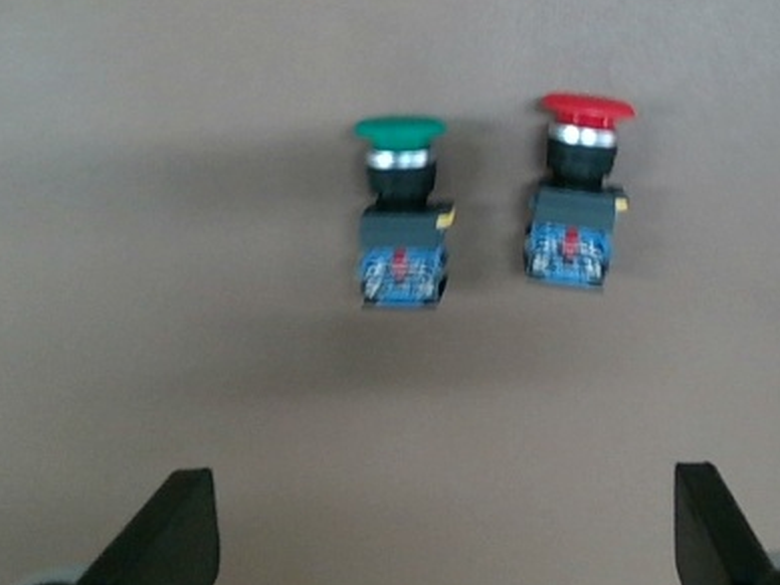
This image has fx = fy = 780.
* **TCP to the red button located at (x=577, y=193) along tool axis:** 160mm
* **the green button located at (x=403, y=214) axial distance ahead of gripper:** 166mm
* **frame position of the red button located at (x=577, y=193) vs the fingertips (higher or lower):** higher
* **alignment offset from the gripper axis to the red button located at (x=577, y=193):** right: 45mm, up: 42mm
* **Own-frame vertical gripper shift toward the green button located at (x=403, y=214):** up
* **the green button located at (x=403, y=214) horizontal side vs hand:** left
